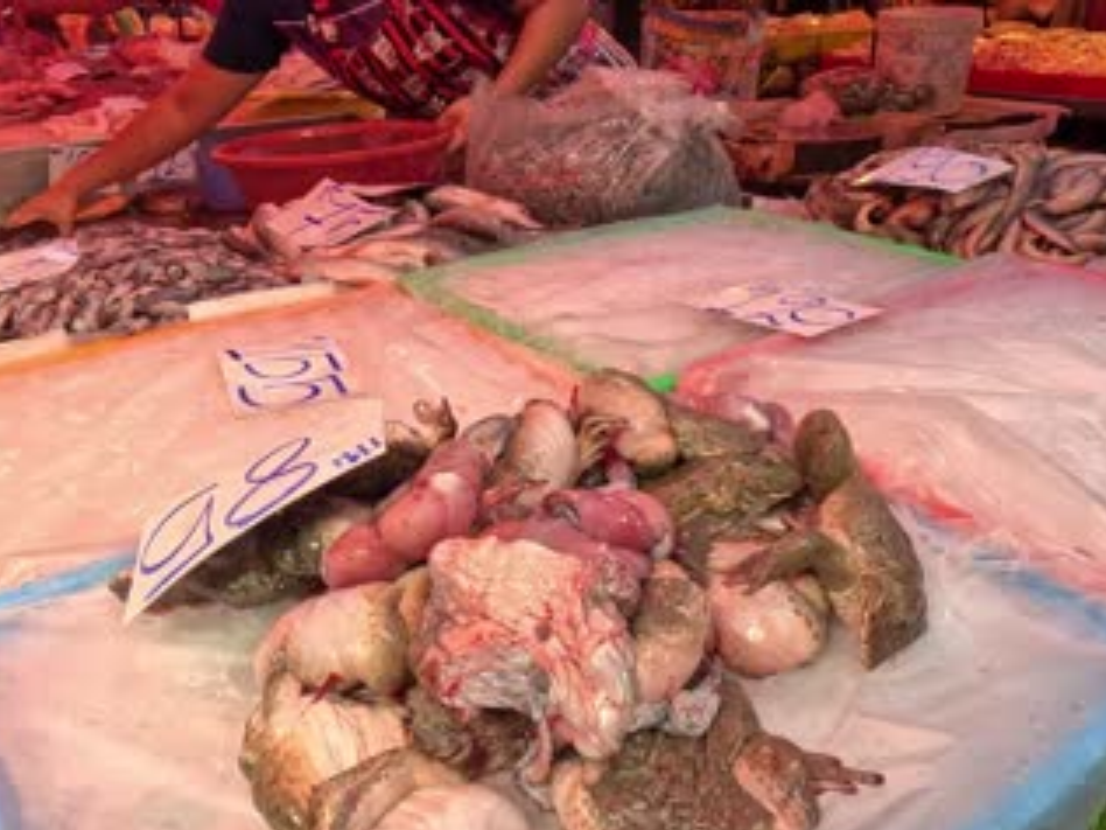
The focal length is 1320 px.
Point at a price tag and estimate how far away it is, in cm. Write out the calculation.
Position in the image: (253, 492)
Edges: (124, 607), (379, 404)
Size in pixels = sqrt((379 - 124)^2 + (607 - 404)^2) = 326 px
Actual size: about 21.0 cm
Distance = focal length * actual size / size in pixels = 1320 * 21.0 / 326 = 85.0 cm
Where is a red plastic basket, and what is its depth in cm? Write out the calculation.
Position in the image: (334, 159)
Edges: (218, 162), (446, 145)
Size in pixels = sqrt((446 - 218)^2 + (162 - 145)^2) = 229 px
Actual size: about 29.5 cm
Distance = focal length * actual size / size in pixels = 1320 * 29.5 / 229 = 170.0 cm
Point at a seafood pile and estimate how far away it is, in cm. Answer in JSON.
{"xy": [1037, 204], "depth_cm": 150.2}
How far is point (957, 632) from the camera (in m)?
0.846
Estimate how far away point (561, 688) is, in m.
0.708
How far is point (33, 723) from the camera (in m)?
0.805
